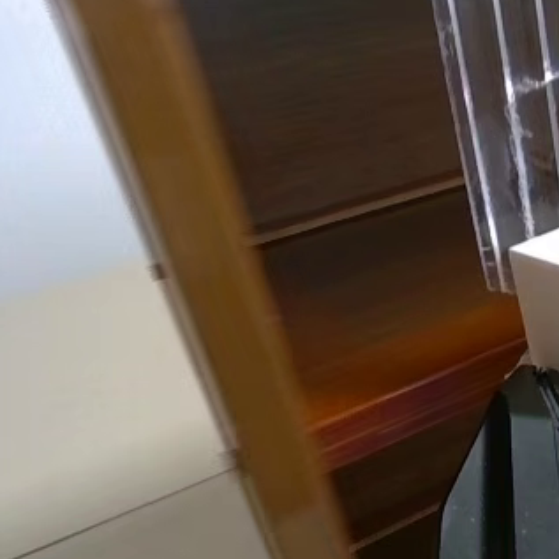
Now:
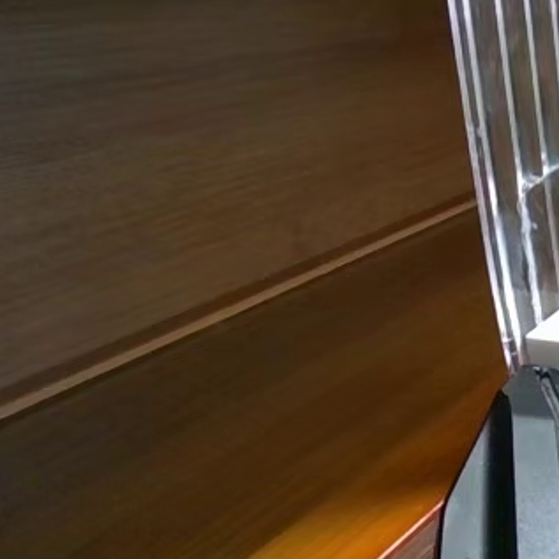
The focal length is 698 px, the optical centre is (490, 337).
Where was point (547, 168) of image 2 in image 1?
moved
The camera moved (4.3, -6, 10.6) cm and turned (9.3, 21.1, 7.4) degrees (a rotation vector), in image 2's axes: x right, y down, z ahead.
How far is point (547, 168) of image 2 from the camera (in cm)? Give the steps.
In image 1: it moved, so can't triangulate
Estimated depth ≈ 11.1 cm
